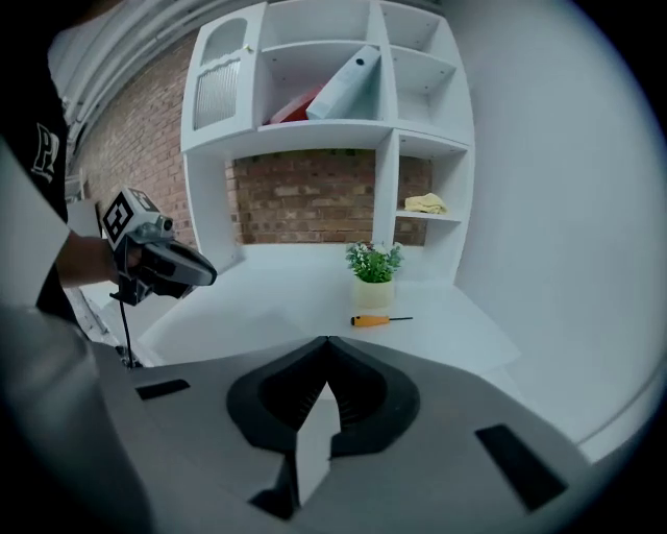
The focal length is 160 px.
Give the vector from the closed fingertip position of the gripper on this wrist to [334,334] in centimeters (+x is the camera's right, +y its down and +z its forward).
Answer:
(1.5, 11.9, 24.2)

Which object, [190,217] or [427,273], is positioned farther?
[190,217]

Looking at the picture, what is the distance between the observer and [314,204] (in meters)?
0.737

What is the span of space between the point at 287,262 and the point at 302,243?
0.121m

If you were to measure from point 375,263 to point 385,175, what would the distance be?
31.4 centimetres

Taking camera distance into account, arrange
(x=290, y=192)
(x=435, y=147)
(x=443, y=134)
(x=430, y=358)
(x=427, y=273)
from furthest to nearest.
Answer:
(x=290, y=192) > (x=427, y=273) > (x=435, y=147) > (x=443, y=134) > (x=430, y=358)

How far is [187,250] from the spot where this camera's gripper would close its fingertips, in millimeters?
242

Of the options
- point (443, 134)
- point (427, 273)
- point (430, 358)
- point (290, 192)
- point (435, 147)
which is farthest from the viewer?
point (290, 192)

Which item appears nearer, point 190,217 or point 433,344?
point 433,344

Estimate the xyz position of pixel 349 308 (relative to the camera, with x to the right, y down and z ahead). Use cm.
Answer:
(5.4, 13.5, 43.5)

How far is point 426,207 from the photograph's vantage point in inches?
17.87

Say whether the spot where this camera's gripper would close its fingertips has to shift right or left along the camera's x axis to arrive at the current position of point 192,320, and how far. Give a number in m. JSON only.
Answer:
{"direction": "left", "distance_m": 0.391}

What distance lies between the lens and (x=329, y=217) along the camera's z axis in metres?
0.759

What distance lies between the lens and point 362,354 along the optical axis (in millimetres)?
82

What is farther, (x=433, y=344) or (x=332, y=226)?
(x=332, y=226)

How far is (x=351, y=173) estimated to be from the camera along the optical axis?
67.5cm

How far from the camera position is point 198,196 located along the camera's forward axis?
46.7 cm

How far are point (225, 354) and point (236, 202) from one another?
74.3cm

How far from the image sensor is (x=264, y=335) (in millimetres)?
337

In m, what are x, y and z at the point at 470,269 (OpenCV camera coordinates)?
(0.764, 0.046, 0.689)

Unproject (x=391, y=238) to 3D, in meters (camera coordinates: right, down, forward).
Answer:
(0.194, -0.073, 0.479)

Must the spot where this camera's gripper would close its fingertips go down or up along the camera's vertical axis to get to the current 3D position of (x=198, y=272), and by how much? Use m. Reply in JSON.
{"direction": "up", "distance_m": 0.038}

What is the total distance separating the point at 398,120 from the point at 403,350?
60.6 cm

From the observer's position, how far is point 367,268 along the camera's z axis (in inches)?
16.39

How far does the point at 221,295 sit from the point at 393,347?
0.546 meters

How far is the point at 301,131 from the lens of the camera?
15.89 inches

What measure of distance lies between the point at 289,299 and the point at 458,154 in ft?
2.518
